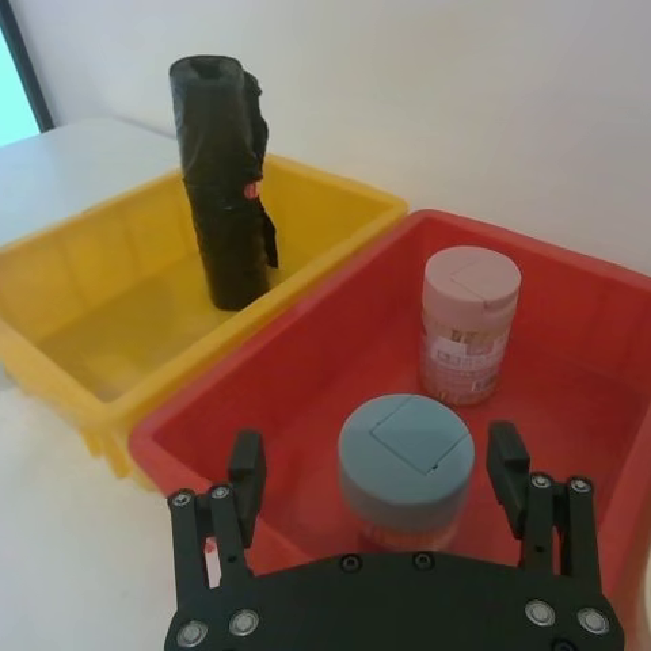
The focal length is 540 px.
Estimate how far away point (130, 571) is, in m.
0.246
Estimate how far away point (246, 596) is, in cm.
10.4
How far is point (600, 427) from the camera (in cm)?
29.8
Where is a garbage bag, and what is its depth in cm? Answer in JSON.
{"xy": [221, 128], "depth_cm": 29.4}
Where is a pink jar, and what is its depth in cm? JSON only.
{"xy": [471, 284], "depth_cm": 26.9}
